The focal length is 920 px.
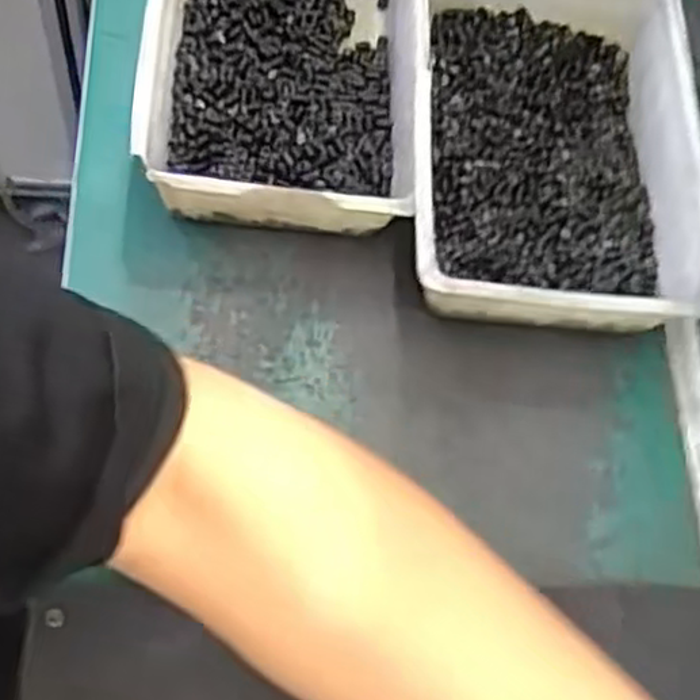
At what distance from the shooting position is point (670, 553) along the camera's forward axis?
0.427 m

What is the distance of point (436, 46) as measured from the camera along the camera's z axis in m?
0.498

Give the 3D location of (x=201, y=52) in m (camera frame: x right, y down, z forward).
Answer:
(-0.079, -0.158, 0.480)

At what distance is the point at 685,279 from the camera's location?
0.438 meters

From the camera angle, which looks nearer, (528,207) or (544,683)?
(544,683)

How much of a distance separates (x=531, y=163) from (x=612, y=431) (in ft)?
0.469

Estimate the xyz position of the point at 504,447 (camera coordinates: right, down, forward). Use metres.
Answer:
(0.072, 0.046, 0.443)

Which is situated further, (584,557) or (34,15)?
(34,15)

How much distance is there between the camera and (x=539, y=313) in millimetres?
434

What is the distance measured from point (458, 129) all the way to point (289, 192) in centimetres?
10.5

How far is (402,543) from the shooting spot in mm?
289

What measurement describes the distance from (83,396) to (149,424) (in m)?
0.023

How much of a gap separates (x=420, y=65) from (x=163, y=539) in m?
0.279

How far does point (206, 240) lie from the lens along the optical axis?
18.33 inches

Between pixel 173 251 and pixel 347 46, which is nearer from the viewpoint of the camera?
pixel 173 251

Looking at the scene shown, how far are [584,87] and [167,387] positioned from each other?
0.334m

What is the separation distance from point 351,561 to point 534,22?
13.86 inches

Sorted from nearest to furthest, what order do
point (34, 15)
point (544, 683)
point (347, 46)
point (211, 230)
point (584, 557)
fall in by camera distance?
point (544, 683), point (584, 557), point (211, 230), point (347, 46), point (34, 15)

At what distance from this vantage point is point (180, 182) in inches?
16.44

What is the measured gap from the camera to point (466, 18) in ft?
1.658

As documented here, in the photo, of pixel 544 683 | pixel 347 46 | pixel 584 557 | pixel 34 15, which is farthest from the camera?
pixel 34 15

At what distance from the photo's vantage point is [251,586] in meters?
0.286

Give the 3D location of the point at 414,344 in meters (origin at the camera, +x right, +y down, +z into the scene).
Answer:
(0.031, -0.003, 0.456)
